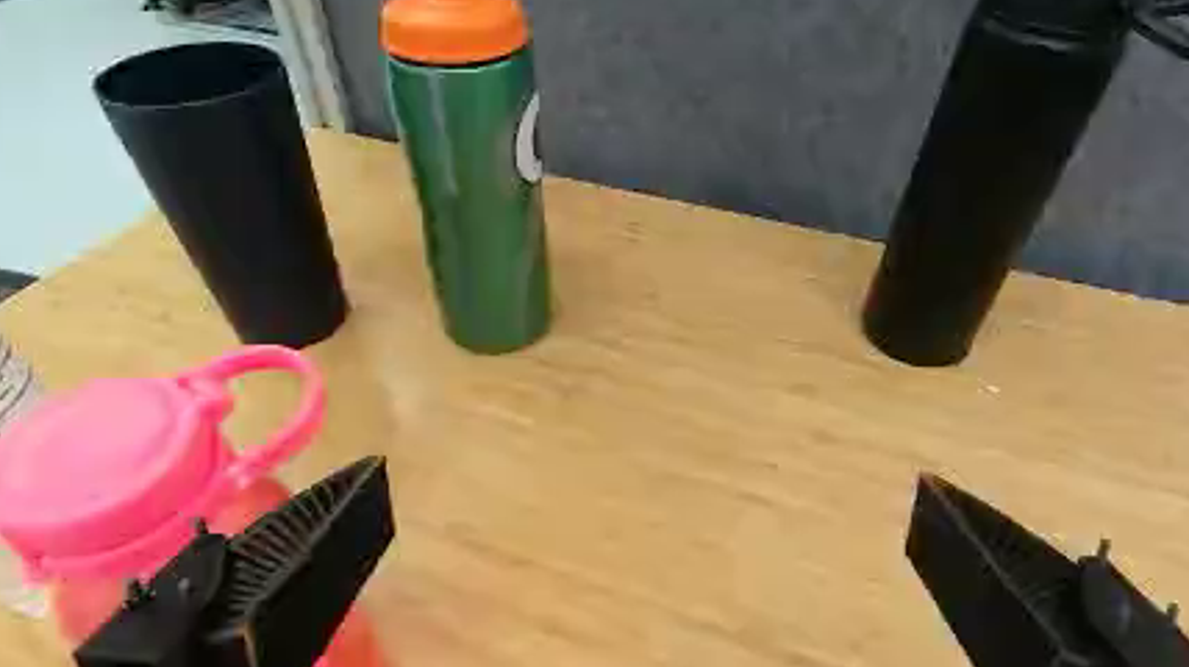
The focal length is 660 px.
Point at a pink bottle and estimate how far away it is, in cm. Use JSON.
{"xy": [101, 479], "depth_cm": 16.7}
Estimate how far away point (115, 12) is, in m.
3.030
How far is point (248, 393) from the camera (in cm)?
40.3
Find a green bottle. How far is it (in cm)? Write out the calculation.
Location: (465, 101)
Endpoints: (408, 164), (535, 146)
Apparent span = √((535 - 408)² + (164 - 146)²) = 128 px
Real span ≈ 6.8 cm
Depth = focal length · real span / apparent span = 660 · 6.8 / 128 = 35.1 cm
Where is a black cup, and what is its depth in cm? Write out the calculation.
Location: (206, 118)
Endpoints: (173, 224), (308, 157)
Apparent span = √((308 - 173)² + (224 - 157)²) = 151 px
Real span ≈ 7.9 cm
Depth = focal length · real span / apparent span = 660 · 7.9 / 151 = 34.5 cm
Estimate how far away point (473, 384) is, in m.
0.416
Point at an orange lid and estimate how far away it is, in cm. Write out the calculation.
Location: (451, 20)
Endpoints: (381, 11), (523, 11)
Apparent span = 523 - 381 = 142 px
Real span ≈ 6.7 cm
Depth = focal length · real span / apparent span = 660 · 6.7 / 142 = 31.1 cm
